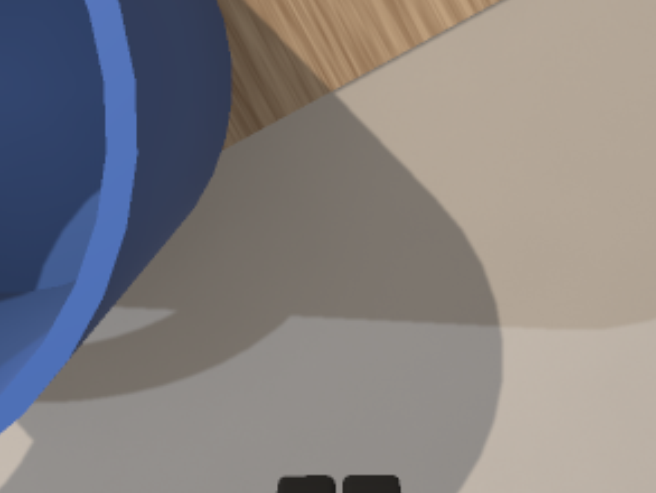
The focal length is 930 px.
Question: how far away is the point at (21,14) from the camera in this shot
Reply in plain English.
Answer: The point at (21,14) sits 16.3 cm from the camera.

Question: Estimate how far from the lens the point at (135,294) is. Reply in plain English.
Answer: Along the camera's viewing axis, the point at (135,294) is 17.9 cm out.

Question: Next, the distance between the point at (354,209) and the point at (375,119). Reply in plain English.
Answer: Straight-line distance, the point at (354,209) to the point at (375,119): 1.7 cm.

Question: Distance of the point at (375,119) from the lens? Reply in plain English.
Answer: Looking through the camera, the point at (375,119) is about 17.1 cm away.

Question: how far away is the point at (563,440) from the point at (135,294)
Reply in plain English.
Answer: As the crow flies, the point at (135,294) to the point at (563,440) is 8.7 cm.

